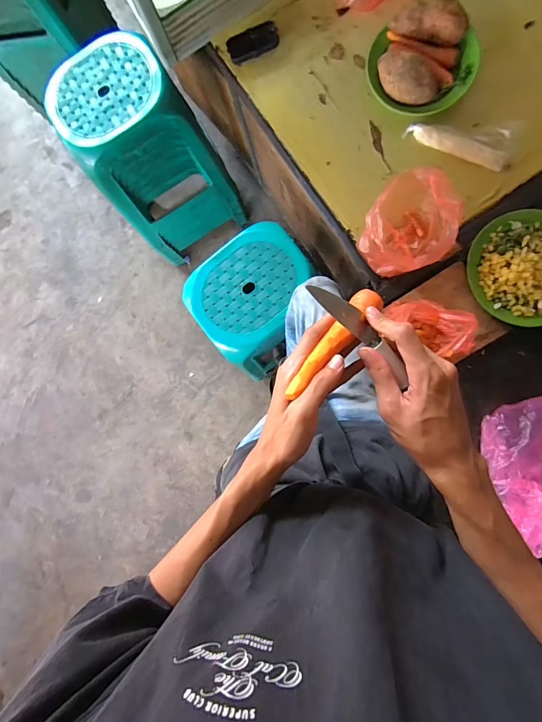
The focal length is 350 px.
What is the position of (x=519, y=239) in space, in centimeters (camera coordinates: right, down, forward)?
(46.2, -22.7, 64.4)

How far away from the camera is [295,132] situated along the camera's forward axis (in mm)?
747

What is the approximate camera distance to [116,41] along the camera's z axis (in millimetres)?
855

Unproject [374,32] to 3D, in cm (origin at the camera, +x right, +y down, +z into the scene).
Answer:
(22.0, -70.1, 73.8)

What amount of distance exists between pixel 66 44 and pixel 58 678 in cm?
175.5

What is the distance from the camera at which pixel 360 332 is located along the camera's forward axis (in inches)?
13.15

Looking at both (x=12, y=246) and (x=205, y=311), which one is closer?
(x=205, y=311)

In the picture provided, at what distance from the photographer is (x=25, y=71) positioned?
131.3 cm

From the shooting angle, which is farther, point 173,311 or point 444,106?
point 173,311

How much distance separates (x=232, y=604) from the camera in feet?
0.914

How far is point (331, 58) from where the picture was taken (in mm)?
746

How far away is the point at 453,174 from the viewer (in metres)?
0.728

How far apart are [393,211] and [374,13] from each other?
435 millimetres

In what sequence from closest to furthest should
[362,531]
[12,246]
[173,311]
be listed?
[362,531] < [173,311] < [12,246]

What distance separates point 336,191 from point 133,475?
1402mm

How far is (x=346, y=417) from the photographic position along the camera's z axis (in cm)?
57.0

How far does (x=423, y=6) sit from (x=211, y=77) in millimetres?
620

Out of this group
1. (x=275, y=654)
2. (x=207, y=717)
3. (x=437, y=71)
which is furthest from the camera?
(x=437, y=71)

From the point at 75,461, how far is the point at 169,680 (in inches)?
65.57

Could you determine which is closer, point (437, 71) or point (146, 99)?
point (437, 71)

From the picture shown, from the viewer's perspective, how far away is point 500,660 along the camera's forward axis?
0.233 metres

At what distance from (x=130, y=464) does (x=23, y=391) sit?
2.064 feet

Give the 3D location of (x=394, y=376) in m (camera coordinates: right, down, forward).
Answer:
(0.119, 0.015, 0.332)
